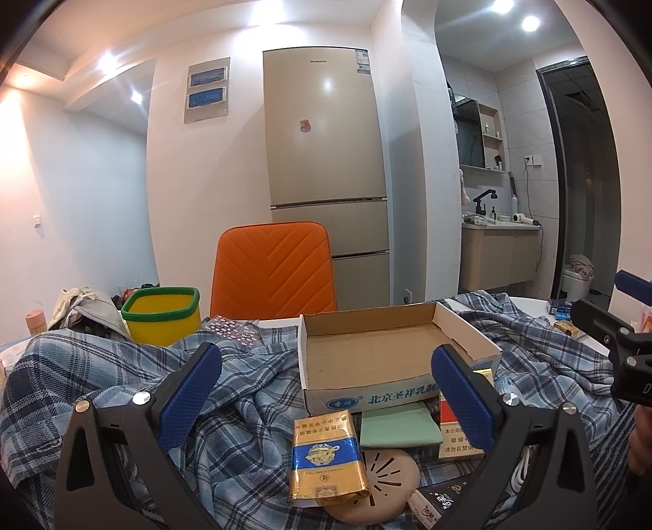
[request] Which is further off, pixel (x=437, y=140) or pixel (x=483, y=367)?
[reply] pixel (x=437, y=140)
[request] Report the depth value at pixel (x=440, y=116). Round it.
[reply] 42 inches
[request] What's the range from the camera to the cardboard box @ (x=379, y=355)? Round it.
[reply] 13 inches
